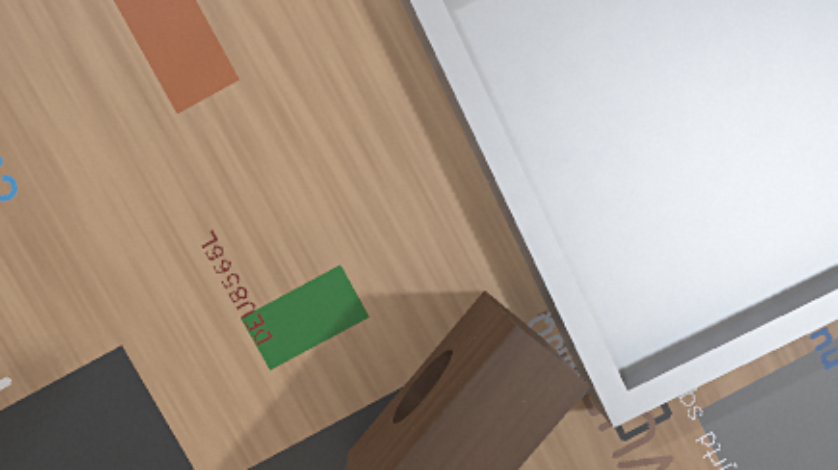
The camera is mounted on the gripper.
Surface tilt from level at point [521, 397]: 0 deg
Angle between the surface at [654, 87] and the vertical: 90 deg
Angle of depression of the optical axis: 85 deg
